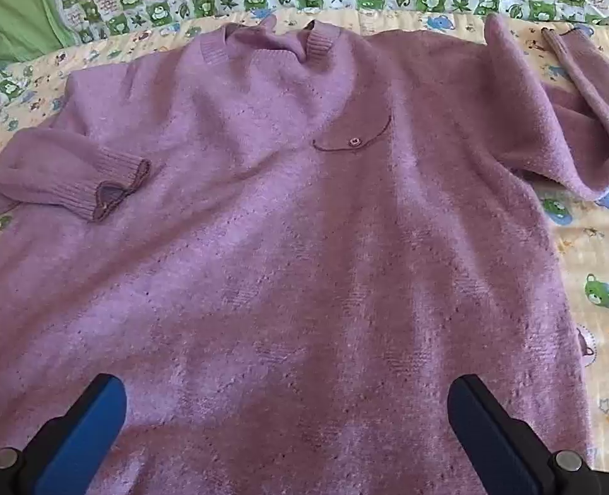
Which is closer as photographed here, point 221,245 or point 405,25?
point 221,245

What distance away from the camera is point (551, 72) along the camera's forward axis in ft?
1.058

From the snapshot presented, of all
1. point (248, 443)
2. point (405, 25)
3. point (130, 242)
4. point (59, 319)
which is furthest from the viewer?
point (405, 25)

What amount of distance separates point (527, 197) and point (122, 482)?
0.298m

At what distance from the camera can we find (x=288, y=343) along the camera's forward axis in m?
0.209

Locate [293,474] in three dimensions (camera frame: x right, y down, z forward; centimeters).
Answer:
(-0.4, 10.4, 15.5)

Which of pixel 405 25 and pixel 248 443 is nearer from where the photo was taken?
pixel 248 443

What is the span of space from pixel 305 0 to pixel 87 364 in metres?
0.511

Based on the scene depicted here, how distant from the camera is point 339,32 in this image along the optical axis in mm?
389

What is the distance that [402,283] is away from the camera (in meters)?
0.215

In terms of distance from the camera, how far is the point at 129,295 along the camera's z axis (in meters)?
0.240

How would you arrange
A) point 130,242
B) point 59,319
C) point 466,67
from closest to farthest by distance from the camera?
point 59,319 < point 130,242 < point 466,67

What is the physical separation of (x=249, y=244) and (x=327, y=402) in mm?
126

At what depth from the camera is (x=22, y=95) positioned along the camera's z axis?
499 mm

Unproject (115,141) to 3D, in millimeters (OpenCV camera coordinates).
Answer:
(-198, -114, 362)

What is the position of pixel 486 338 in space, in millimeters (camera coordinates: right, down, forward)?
(92, 44, 175)

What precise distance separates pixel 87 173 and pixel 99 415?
0.310m

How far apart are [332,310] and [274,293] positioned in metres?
0.039

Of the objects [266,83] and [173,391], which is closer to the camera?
[173,391]

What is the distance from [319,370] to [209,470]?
0.076m

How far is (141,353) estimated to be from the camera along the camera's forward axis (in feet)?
0.705

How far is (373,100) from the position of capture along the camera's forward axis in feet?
1.098

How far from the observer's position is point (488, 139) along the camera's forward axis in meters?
0.276
